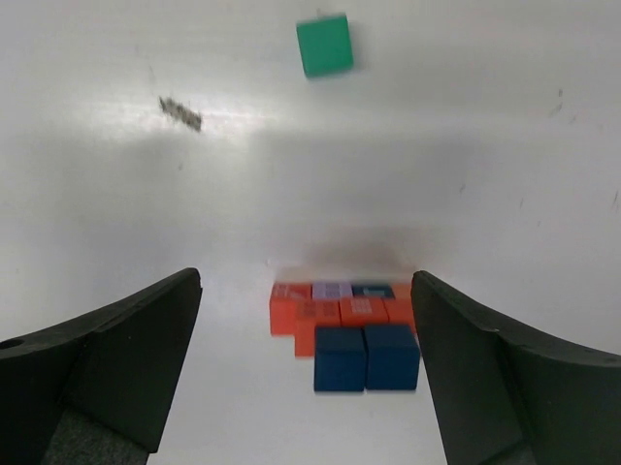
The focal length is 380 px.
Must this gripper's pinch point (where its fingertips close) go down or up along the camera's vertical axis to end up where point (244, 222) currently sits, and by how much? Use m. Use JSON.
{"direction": "up", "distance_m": 0.025}

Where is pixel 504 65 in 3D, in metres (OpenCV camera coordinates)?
(0.124, -0.110, 0.252)

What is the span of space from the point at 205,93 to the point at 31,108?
0.120 meters

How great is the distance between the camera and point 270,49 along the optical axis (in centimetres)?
24.8

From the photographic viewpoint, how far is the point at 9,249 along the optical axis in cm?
28.6

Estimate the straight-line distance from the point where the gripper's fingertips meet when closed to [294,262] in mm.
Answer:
143

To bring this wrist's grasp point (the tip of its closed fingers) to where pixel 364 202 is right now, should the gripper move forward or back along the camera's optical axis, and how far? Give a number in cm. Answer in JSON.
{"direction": "forward", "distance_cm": 13.0}

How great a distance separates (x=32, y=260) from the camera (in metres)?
0.289

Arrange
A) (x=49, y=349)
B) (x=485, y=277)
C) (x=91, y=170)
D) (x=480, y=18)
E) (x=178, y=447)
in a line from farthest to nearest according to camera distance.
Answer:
(x=178, y=447), (x=485, y=277), (x=91, y=170), (x=480, y=18), (x=49, y=349)

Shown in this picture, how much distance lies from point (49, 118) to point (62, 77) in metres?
0.030

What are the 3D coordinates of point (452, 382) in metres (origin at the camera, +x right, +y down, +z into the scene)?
(0.036, 0.041, 0.102)

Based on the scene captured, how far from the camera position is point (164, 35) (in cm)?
24.4

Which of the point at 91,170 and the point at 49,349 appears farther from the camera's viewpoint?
the point at 91,170

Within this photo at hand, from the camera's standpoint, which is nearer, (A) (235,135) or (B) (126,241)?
(A) (235,135)

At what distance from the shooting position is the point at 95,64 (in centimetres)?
24.9

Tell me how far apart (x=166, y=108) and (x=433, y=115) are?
183mm

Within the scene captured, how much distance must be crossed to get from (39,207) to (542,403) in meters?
0.328

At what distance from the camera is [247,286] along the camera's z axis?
0.977ft

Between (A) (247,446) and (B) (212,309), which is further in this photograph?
(A) (247,446)

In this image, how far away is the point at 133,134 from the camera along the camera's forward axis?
10.34 inches

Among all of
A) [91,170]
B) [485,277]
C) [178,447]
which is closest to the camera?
[91,170]

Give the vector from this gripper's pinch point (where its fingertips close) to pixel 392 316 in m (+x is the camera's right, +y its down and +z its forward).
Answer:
(0.053, 0.037, 0.096)

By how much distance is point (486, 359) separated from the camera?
0.266 ft

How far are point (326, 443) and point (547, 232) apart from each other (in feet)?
0.856

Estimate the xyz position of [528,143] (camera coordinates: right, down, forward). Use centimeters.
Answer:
(14.8, -6.1, 26.7)

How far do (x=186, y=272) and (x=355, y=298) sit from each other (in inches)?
6.01

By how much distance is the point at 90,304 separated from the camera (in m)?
0.301
